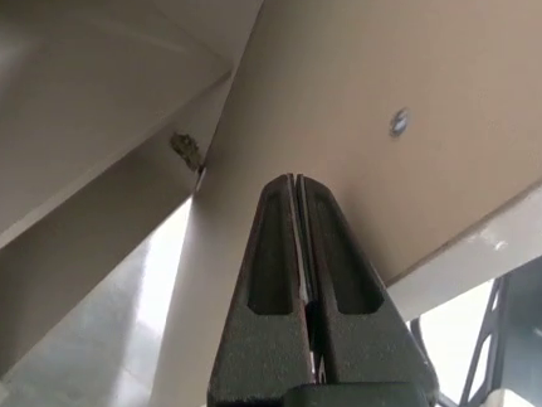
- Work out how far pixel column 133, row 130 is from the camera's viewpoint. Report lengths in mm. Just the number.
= 398
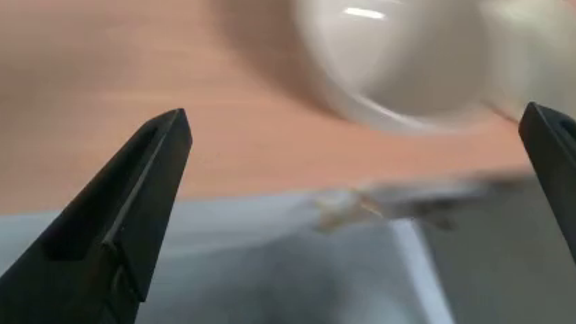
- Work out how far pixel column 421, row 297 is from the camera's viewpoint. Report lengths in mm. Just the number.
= 1128
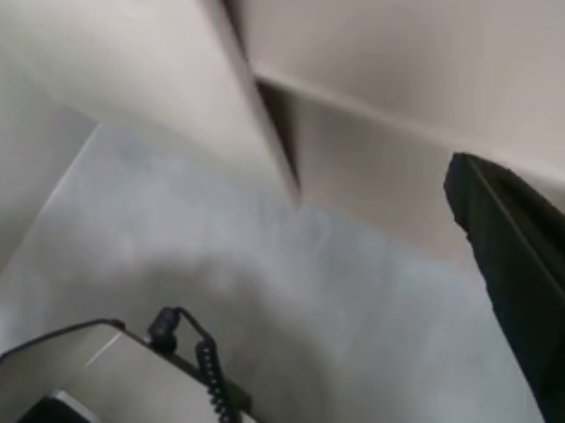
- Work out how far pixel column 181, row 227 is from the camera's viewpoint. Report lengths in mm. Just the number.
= 946
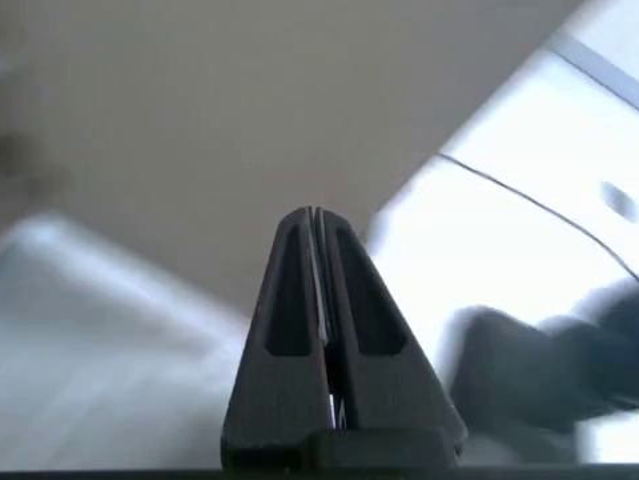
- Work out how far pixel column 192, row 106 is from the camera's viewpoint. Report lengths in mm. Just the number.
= 367
